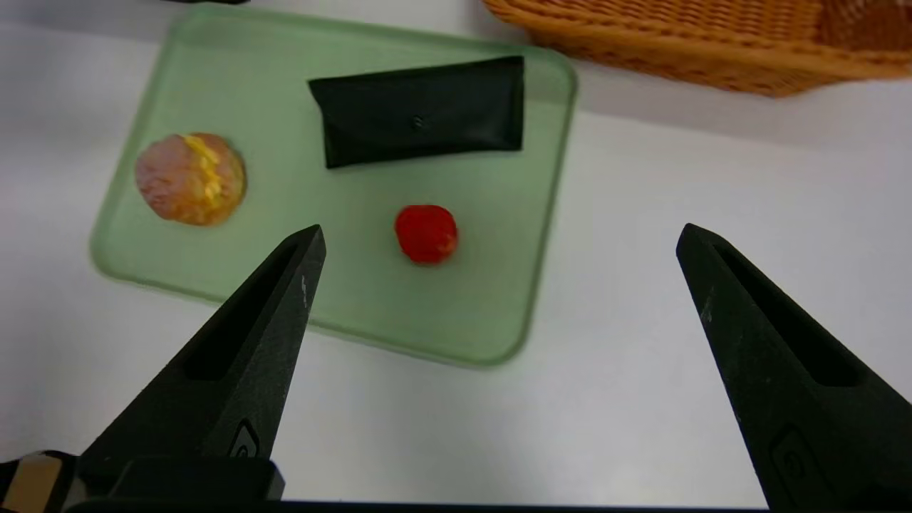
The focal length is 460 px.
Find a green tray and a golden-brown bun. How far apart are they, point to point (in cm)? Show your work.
Green tray: at (447, 312), depth ~ 36.2 cm
Golden-brown bun: at (188, 166), depth ~ 35.1 cm
Offset in the image plane ~ 22.8 cm
Depth offset = 36.2 - 35.1 = 1.1 cm
Total distance = sqrt(offset in the image plane**2 + depth offset**2) = sqrt(22.8**2 + 1.1**2) = 22.8 cm
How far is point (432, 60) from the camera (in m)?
0.406
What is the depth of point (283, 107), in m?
0.412
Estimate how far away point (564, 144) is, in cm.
38.0
